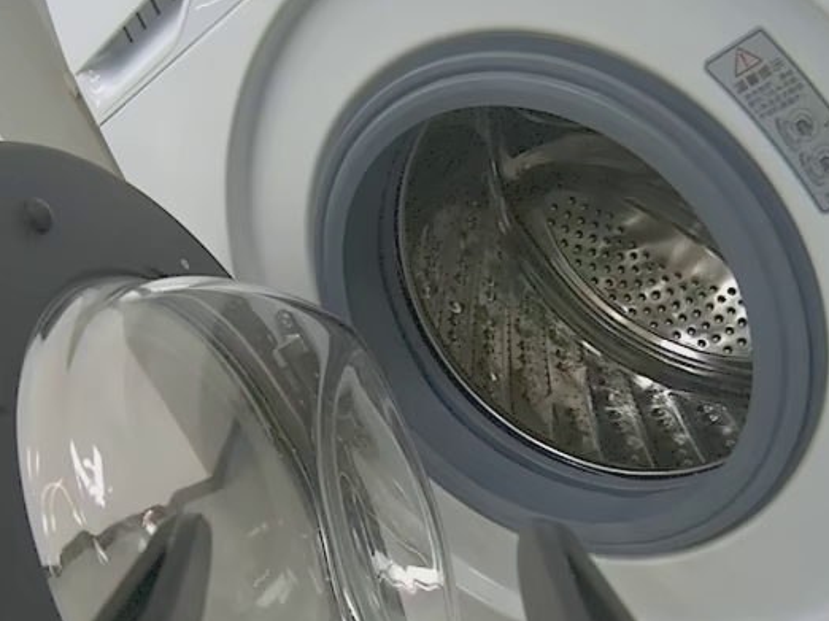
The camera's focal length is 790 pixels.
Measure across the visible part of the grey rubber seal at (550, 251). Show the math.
Actual size ≈ 30.2 cm
Edges: (424, 51), (727, 529)
Size in pixels = √((727 - 424)² + (529 - 51)²) = 566 px
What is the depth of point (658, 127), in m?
0.335
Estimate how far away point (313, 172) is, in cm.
49.0
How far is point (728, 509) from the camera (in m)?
0.426
